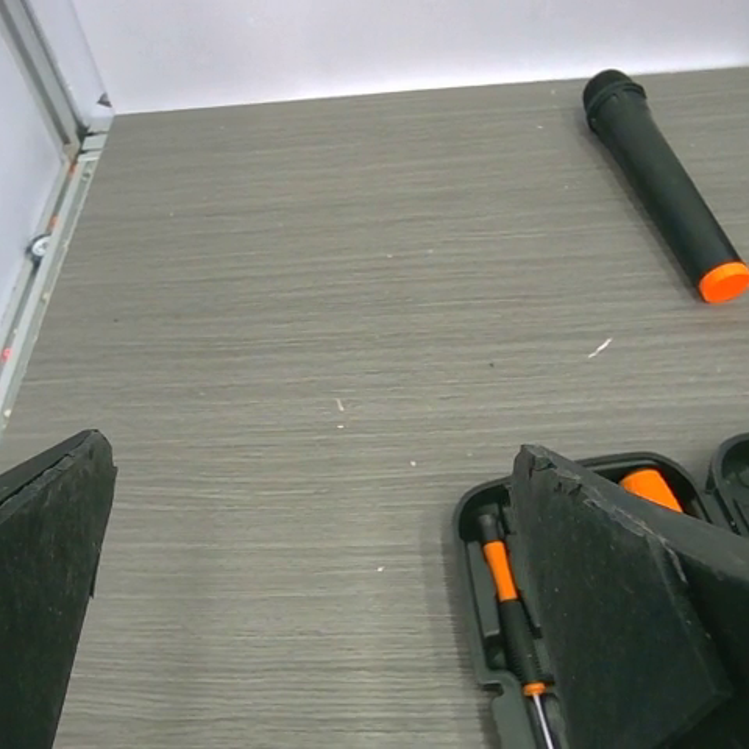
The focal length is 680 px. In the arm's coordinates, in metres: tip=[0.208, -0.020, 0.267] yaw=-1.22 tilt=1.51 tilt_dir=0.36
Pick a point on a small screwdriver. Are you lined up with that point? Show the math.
Small screwdriver: at (520, 643)
Going straight down, the gripper lands at: (368, 700)
Offset right in the picture ≈ 0.080 m
Offset up in the picture ≈ 0.020 m
Picture right, in the arm's axes = (cos(yaw), sin(yaw)) = (cos(-1.22), sin(-1.22)) = (0.344, -0.939)
Picture up, in the arm's axes = (-sin(yaw), cos(yaw)) = (0.939, 0.344)
Move = offset right × picture right + offset up × picture up = 0.080 × (0.344, -0.939) + 0.020 × (0.939, 0.344) = (0.046, -0.068) m
Goal = tip + move = (0.208, -0.020) + (0.046, -0.068) = (0.254, -0.088) m
Distance to move = √(0.046² + (-0.068)²) = 0.082 m
Lined up (within 0.02 m)? 0.082 ≥ 0.02, so no
